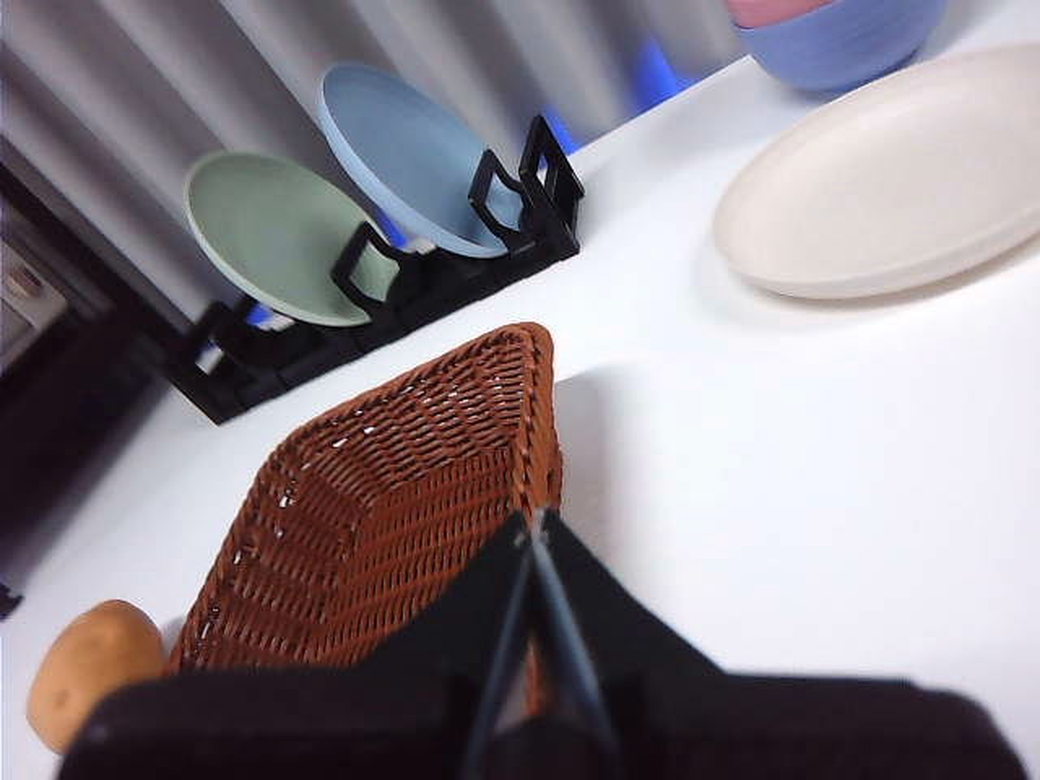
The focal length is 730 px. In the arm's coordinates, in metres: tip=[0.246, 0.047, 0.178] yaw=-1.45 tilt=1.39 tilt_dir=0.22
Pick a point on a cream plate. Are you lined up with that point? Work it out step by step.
Cream plate: pixel (896, 169)
Going straight down, the gripper lands: below the picture
Error right in the picture ≈ 0.169 m
Error up in the picture ≈ 0.335 m
Picture right, in the arm's axes = (cos(yaw), sin(yaw)) = (cos(-1.45), sin(-1.45)) = (0.121, -0.993)
Picture up, in the arm's axes = (-sin(yaw), cos(yaw)) = (0.993, 0.121)
Move = error right · picture right + error up · picture up = 0.169 · (0.121, -0.993) + 0.335 · (0.993, 0.121) = (0.353, -0.127) m
New position = tip + move = (0.246, 0.047) + (0.353, -0.127) = (0.599, -0.080) m
Distance to move = √(0.353² + (-0.127)²) = 0.375 m
Lined up (within 0.02 m)? 0.375 ≥ 0.02, so no
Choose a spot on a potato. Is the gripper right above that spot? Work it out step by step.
Potato: pixel (90, 667)
Going straight down, the gripper lands: below the picture
Error right in the picture ≈ -0.320 m
Error up in the picture ≈ 0.158 m
Picture right, in the arm's axes = (cos(yaw), sin(yaw)) = (cos(-1.45), sin(-1.45)) = (0.121, -0.993)
Picture up, in the arm's axes = (-sin(yaw), cos(yaw)) = (0.993, 0.121)
Move = error right · picture right + error up · picture up = -0.320 · (0.121, -0.993) + 0.158 · (0.993, 0.121) = (0.118, 0.337) m
New position = tip + move = (0.246, 0.047) + (0.118, 0.337) = (0.364, 0.384) m
Distance to move = √(0.118² + 0.337²) = 0.357 m
Lined up (within 0.02 m)? 0.357 ≥ 0.02, so no
